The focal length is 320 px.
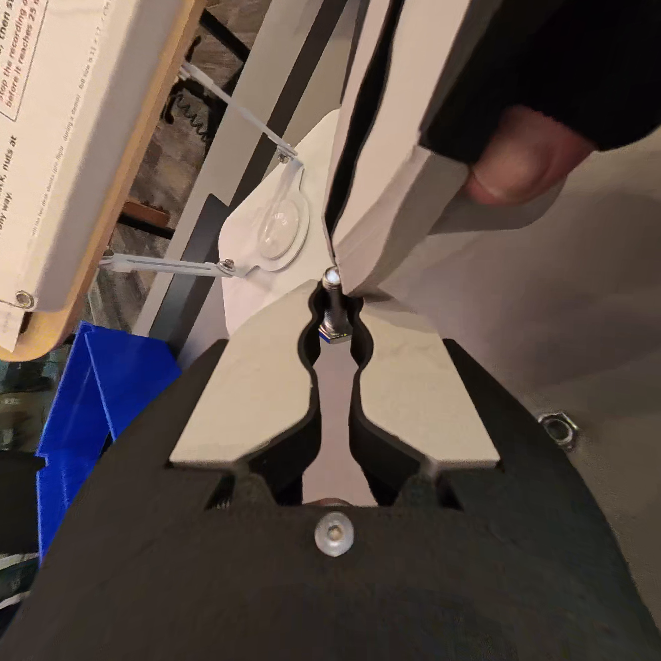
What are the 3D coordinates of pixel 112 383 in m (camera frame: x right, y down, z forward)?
(-0.221, 0.052, 0.337)

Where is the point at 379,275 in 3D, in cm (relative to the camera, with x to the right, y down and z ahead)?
(1.5, -1.7, 9.6)

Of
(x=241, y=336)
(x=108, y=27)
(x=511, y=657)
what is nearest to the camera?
(x=511, y=657)

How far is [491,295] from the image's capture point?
0.619 feet

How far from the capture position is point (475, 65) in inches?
1.95

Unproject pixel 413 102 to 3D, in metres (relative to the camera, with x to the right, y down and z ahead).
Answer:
(0.017, -0.047, 0.063)

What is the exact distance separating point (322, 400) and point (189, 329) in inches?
10.16

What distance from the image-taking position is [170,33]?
160 millimetres

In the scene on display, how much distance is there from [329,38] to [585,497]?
0.43 m

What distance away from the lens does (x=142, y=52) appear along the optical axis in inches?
6.05

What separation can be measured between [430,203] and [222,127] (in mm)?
512

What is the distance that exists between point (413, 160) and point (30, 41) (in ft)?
0.76

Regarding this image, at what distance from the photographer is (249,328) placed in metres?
0.10

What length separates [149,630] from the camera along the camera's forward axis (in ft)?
0.14

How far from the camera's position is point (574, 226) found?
0.16m

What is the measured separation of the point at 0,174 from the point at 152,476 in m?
0.24

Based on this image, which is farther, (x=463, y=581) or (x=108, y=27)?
(x=108, y=27)

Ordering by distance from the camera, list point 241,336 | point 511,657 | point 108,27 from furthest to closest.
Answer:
1. point 108,27
2. point 241,336
3. point 511,657

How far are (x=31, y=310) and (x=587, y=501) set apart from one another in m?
0.27

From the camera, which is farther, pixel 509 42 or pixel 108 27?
pixel 108 27

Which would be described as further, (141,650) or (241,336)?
(241,336)

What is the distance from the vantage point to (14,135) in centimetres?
18.0

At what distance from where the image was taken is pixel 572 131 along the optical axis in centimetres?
6.0
